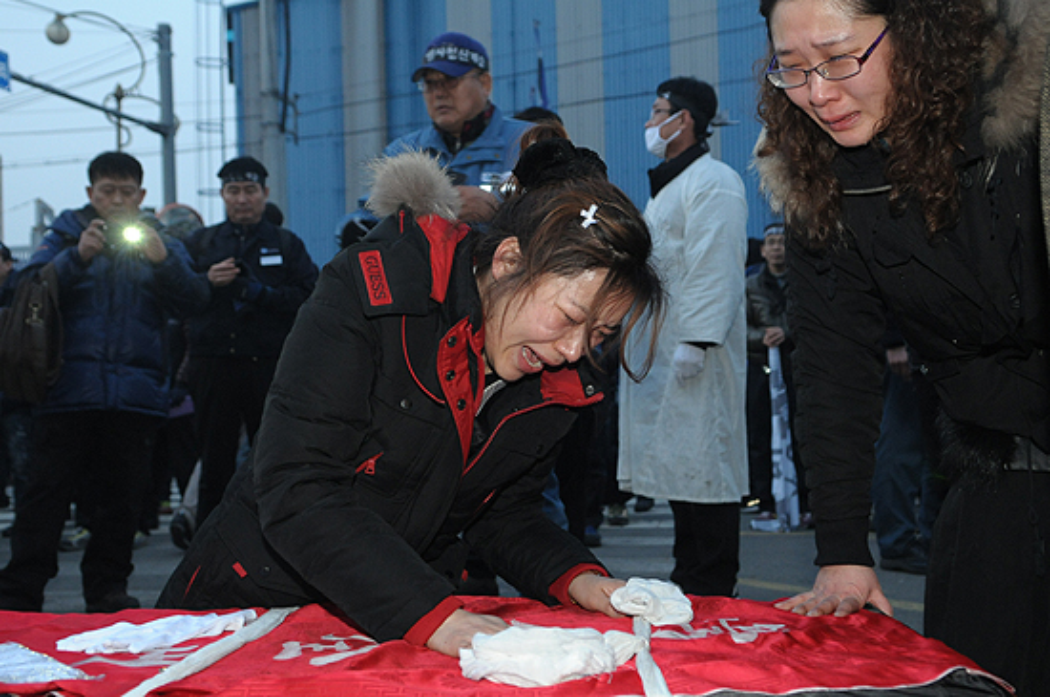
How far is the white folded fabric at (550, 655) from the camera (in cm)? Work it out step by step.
Endpoints: (459, 651), (625, 662)
Physical size ~ 24.8 cm
Size in pixels = sqrt((625 - 459)**2 + (662 - 651)**2) = 166 px
Focal length ~ 1040 px
Depth = focal length * physical size / size in pixels = 1040 * 24.8 / 166 = 155.4 cm
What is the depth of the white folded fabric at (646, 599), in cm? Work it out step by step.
Endpoints: (610, 597), (693, 615)
Physical size ~ 16.1 cm
Size in pixels = sqrt((693 - 610)**2 + (615 - 597)**2) = 85 px
Depth = focal length * physical size / size in pixels = 1040 * 16.1 / 85 = 197.0 cm
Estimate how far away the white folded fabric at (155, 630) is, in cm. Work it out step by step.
Endpoints: (56, 643), (256, 616)
Physical size ~ 36.5 cm
Size in pixels = sqrt((256 - 56)**2 + (643 - 616)**2) = 202 px
Depth = focal length * physical size / size in pixels = 1040 * 36.5 / 202 = 187.9 cm
